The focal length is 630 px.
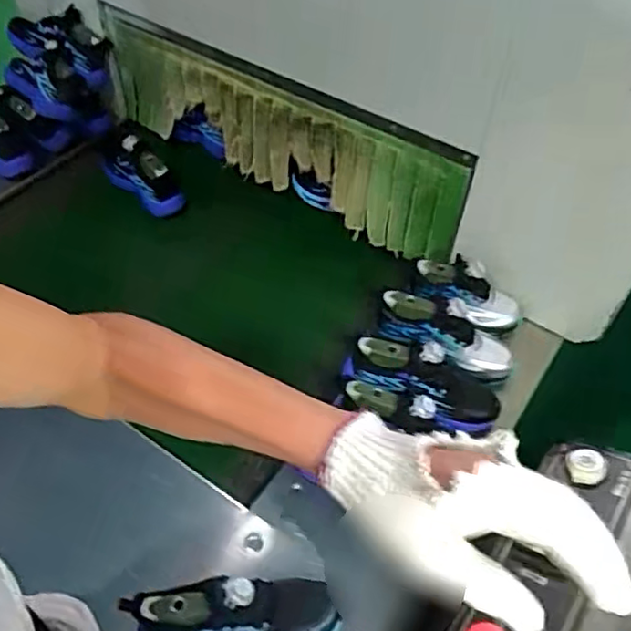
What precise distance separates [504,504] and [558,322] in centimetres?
72.7

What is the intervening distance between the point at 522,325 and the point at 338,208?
1.245 ft

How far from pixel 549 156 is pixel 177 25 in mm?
678

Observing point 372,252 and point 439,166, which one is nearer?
point 439,166

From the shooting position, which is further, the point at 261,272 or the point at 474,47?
the point at 261,272

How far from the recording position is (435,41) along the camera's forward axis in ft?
2.74

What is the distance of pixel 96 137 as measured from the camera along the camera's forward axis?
3.998ft

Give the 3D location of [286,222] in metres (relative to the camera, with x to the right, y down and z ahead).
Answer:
(-0.055, -0.176, 1.198)

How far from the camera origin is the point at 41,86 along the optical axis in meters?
1.21

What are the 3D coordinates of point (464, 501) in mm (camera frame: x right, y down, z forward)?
(79, 99, 334)

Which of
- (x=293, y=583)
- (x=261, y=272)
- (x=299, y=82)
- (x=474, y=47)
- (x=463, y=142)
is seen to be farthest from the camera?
(x=261, y=272)

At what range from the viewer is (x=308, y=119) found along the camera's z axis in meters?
1.06

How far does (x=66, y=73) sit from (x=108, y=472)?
0.80 metres

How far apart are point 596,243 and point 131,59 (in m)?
0.93

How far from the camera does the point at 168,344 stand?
0.47 meters

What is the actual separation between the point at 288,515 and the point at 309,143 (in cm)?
62.3

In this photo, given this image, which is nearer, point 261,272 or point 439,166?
point 439,166

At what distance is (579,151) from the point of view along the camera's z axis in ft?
2.69

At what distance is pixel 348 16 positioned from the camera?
885 mm

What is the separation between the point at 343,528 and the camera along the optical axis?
0.82m

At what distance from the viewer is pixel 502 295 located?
39.80 inches

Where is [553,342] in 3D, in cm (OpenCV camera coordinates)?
(39.2, 4.4, 103.5)

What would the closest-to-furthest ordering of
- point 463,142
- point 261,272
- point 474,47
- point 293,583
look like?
1. point 293,583
2. point 474,47
3. point 463,142
4. point 261,272
